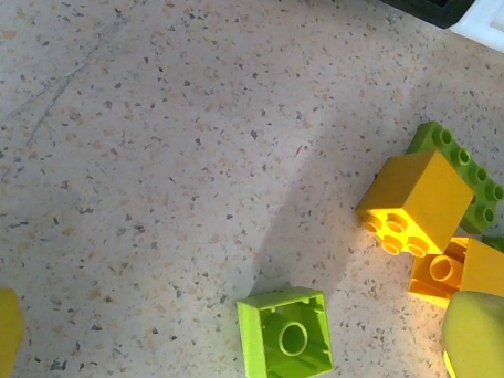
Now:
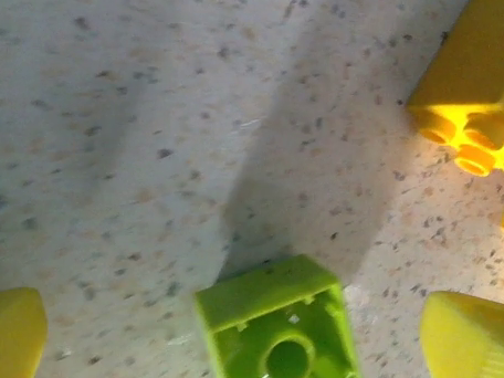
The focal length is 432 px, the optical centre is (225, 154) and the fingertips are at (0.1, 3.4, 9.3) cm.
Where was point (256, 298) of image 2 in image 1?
[279, 298]
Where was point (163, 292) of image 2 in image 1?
[217, 300]
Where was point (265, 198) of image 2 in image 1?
[278, 251]
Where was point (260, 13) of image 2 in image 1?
[284, 150]
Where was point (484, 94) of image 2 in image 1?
[395, 204]
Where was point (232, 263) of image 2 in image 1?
[257, 288]
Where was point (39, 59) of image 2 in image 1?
[174, 156]
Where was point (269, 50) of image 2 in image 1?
[287, 169]
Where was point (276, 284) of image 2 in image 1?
[288, 294]
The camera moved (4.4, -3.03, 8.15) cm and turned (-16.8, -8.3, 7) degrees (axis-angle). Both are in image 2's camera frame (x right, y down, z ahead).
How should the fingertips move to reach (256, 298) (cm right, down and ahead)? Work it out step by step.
In image 1: (279, 298)
Lens distortion: small
With the camera's turn undone = (279, 298) rotated by (16.8, 8.3, -7) degrees = (349, 158)
Parallax in y = 158 − 298 = -140 px
Pixels from centre = 158 − 154 = 4 px
Depth = (focal length × move down − pixels from centre × move ahead) / parallax = (432 × (-3.03) − 4 × 8.15) / (-140) = (-1308.96 − 32.6) / (-140) = -1341.56 / (-140) = 9.6 cm
Right of the camera = (x − centre x) × depth / focal length = (256 − 225) × 9.6 / 432 = 0.7 cm
Down from the camera = (y − centre y) × depth / focal length = (298 − 154) × 9.6 / 432 = 3.2 cm
Offset = (right, down, depth) − fingertips = (0.7, 3.2, 9.6) − (0.1, 3.4, 9.3) = (0.6, -0.2, 0.3) cm
If I closed now, would that point be between the fingertips? yes
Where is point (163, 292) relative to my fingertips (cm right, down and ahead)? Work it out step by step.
In image 1: (217, 300)
Lens distortion: small
With the camera's turn undone = (217, 300) rotated by (16.8, 8.3, -7) degrees = (289, 165)
Parallax in y = 165 − 292 = -127 px
Pixels from centre = 165 − 154 = 11 px
Depth = (focal length × move down − pixels from centre × move ahead) / parallax = (432 × (-3.03) − 11 × 8.15) / (-127) = (-1308.96 − 89.65) / (-127) = -1398.61 / (-127) = 11.0 cm
Right of the camera = (x − centre x) × depth / focal length = (163 − 225) × 11.0 / 432 = -1.6 cm
Down from the camera = (y − centre y) × depth / focal length = (292 − 154) × 11.0 / 432 = 3.5 cm
Offset = (right, down, depth) − fingertips = (-1.6, 3.5, 11.0) − (0.1, 3.4, 9.3) = (-1.7, 0.1, 1.7) cm
If I closed now, would that point be between the fingertips? maybe
